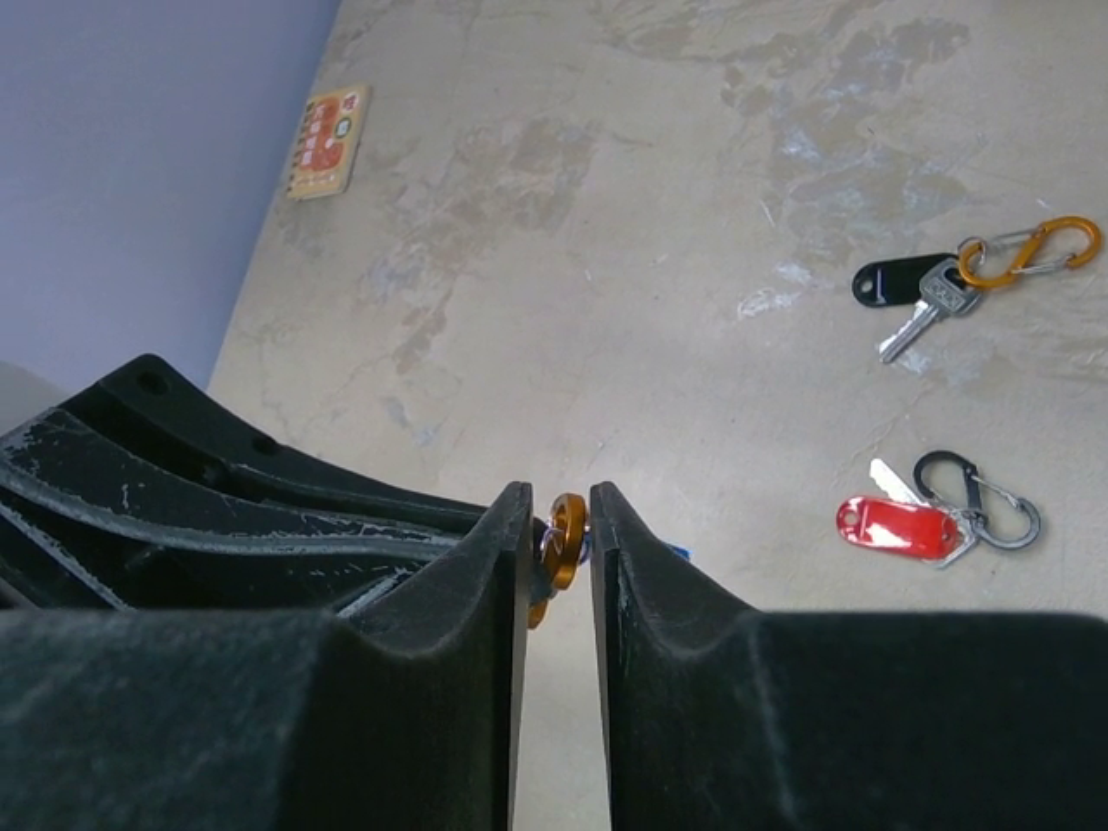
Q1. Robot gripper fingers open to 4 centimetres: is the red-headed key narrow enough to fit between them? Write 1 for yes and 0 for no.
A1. 1

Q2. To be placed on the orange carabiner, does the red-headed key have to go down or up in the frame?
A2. up

